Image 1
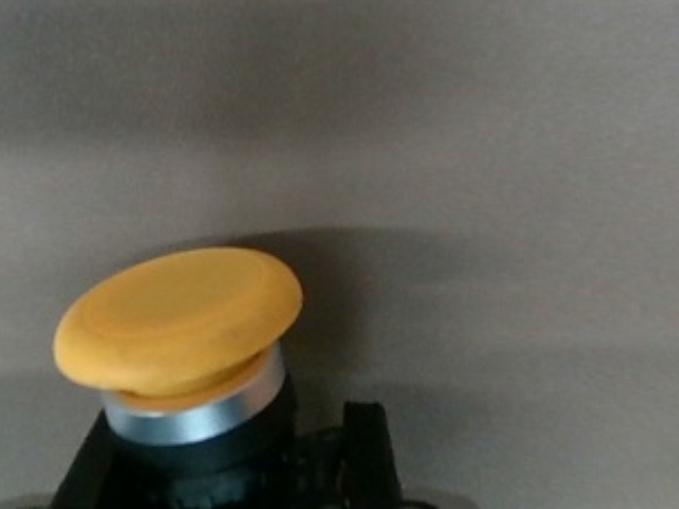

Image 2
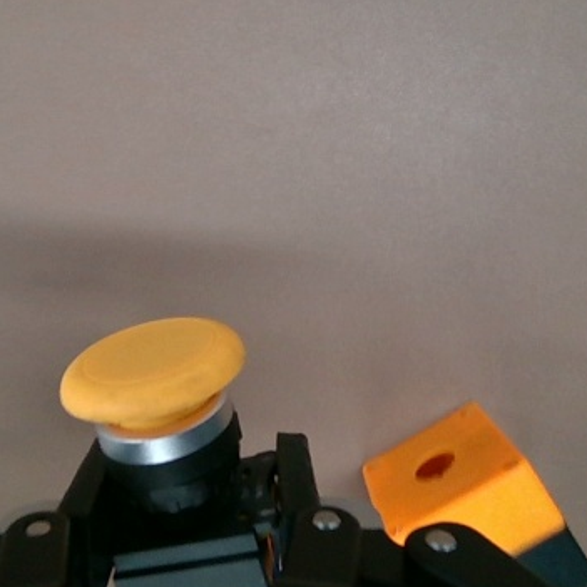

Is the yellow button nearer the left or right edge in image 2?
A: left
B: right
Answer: A
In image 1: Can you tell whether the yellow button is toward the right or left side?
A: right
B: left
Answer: B
